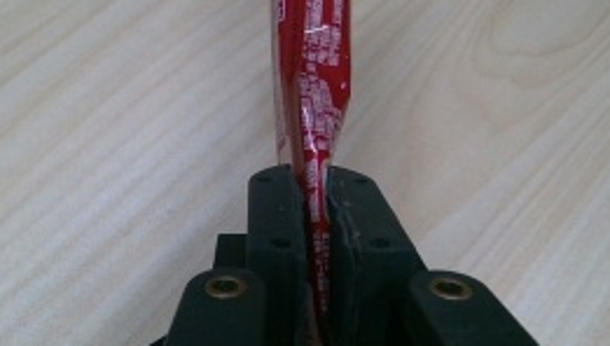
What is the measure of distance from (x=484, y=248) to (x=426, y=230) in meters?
0.017

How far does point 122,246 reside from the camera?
13.6 centimetres

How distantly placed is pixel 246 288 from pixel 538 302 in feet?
0.347

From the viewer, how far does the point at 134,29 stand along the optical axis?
171 millimetres

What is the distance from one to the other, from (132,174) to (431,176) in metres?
0.090

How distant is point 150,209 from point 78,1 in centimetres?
8.6

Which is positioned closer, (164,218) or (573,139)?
(164,218)

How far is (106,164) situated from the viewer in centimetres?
14.6

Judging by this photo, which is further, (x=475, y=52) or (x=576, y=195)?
(x=475, y=52)

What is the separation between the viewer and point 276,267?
0.252ft

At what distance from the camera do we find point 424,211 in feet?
0.501

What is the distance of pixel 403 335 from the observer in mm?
76

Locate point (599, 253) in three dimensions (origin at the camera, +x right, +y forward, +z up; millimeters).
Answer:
(85, 154, -24)

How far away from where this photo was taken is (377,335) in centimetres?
7.9

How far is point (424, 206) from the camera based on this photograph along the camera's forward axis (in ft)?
0.503

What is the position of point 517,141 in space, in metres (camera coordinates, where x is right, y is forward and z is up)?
(0.068, 0.169, 0.010)

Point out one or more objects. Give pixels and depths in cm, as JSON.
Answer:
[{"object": "red sachet", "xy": [309, 45], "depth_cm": 10.8}]

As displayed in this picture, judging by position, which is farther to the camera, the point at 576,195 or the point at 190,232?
the point at 576,195
